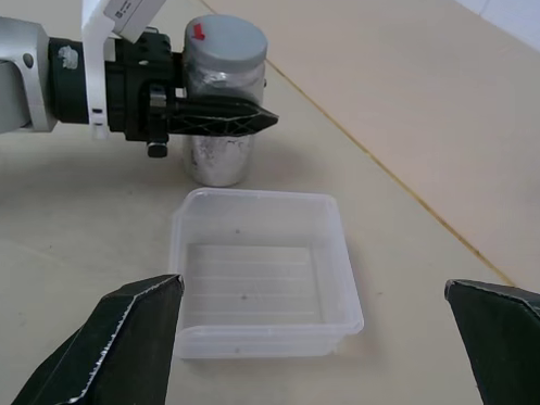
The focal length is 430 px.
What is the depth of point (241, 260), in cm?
29.5
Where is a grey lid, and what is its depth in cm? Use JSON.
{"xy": [224, 43], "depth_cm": 25.7}
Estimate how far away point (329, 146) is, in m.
0.389
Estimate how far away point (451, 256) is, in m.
0.331
